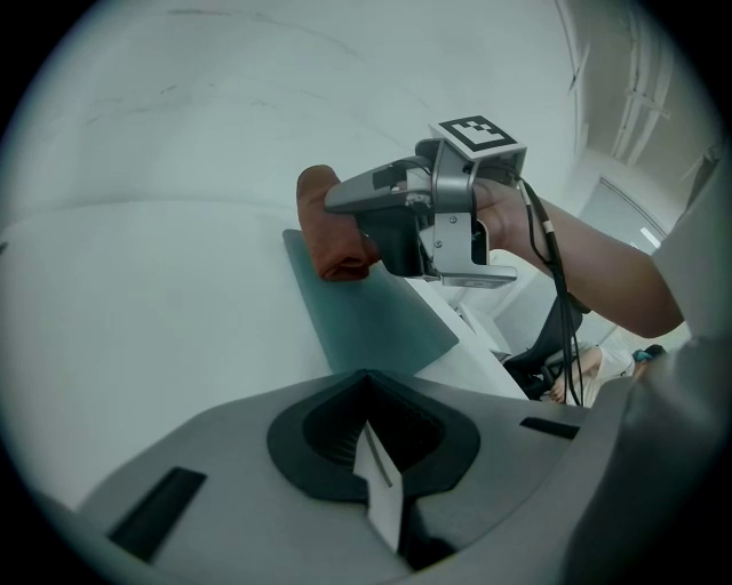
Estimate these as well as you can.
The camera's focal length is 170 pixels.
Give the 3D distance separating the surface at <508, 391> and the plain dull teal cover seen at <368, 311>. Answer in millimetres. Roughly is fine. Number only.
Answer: 214
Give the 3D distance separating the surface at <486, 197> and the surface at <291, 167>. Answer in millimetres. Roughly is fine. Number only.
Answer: 310
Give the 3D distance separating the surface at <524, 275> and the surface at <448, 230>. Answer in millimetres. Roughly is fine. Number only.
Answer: 2446
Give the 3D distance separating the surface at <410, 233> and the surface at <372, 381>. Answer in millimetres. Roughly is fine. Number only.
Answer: 145
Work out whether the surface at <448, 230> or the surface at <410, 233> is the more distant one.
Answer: surface at <410, 233>
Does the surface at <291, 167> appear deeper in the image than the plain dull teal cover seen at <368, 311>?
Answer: yes
